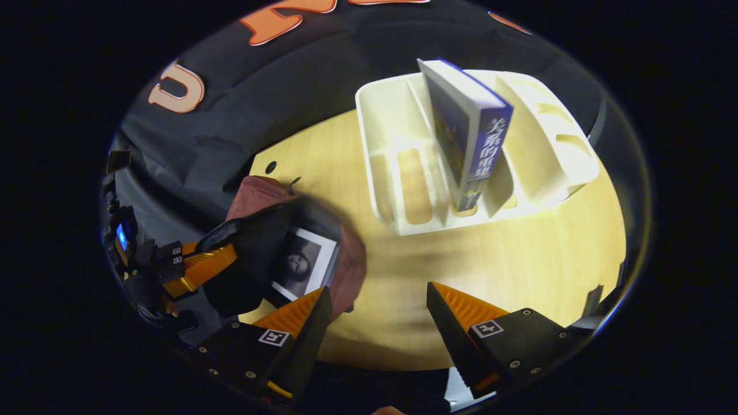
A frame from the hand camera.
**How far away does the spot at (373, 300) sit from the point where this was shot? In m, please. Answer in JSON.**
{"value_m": 0.30}

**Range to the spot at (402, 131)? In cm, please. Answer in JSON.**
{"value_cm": 34}

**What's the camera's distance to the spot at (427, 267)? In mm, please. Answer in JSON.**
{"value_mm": 289}

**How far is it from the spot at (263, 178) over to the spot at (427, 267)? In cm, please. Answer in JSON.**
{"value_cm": 40}

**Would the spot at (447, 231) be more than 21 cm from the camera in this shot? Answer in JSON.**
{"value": true}

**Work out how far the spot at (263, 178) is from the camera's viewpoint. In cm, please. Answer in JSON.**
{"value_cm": 37}

